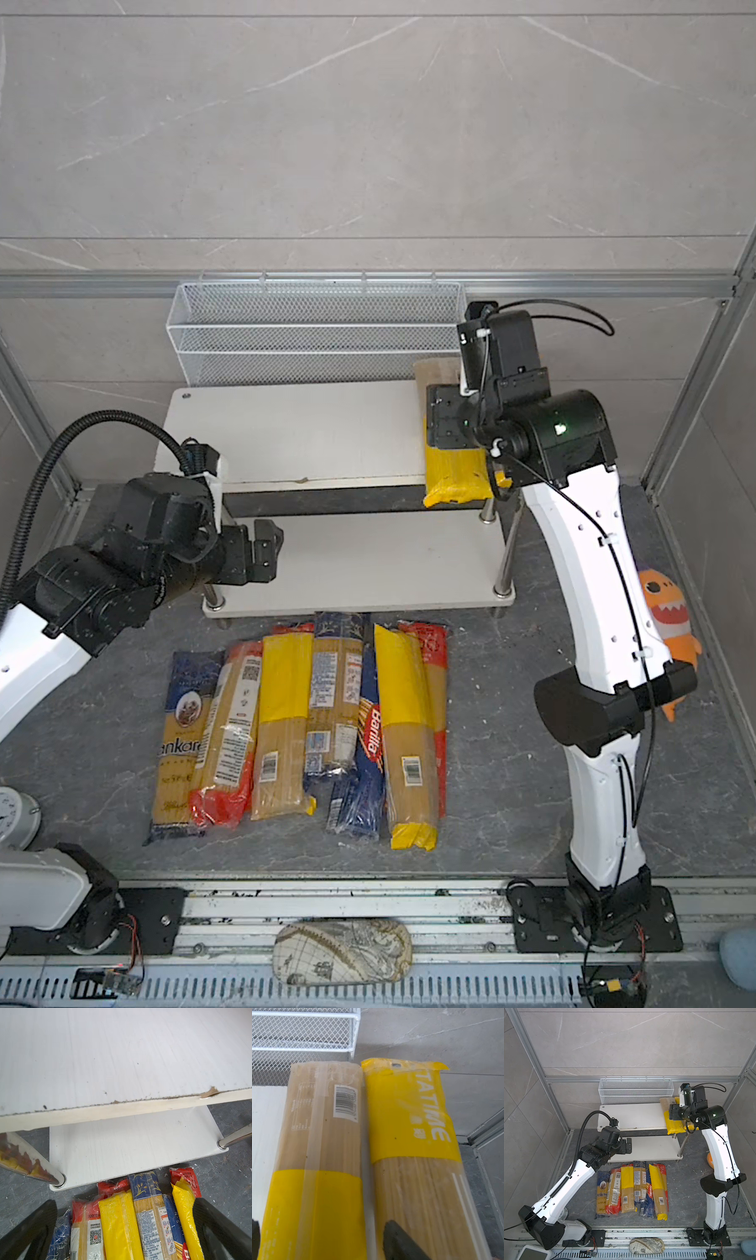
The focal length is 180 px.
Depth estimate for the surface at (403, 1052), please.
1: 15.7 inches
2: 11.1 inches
1: 15.7 inches
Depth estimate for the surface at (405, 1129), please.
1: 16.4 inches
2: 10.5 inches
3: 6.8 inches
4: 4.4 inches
3: 6.8 inches
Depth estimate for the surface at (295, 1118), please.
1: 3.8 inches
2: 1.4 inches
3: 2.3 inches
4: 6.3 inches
4: 6.3 inches
